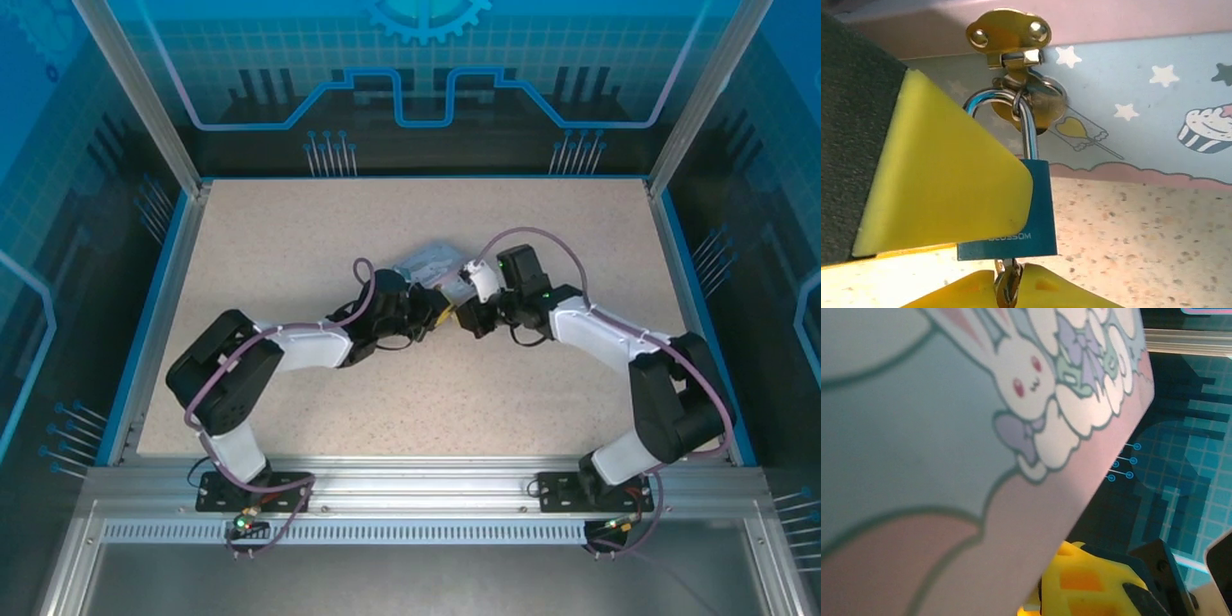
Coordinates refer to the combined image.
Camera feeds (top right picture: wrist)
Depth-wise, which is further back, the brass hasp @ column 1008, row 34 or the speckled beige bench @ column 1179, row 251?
the speckled beige bench

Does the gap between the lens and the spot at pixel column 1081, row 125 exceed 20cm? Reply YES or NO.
NO

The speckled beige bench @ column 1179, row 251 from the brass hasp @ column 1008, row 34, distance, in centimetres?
13.5cm

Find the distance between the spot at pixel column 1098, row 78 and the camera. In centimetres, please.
9.6cm

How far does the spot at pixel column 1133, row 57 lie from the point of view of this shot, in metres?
0.089m

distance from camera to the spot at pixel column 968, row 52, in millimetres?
98mm

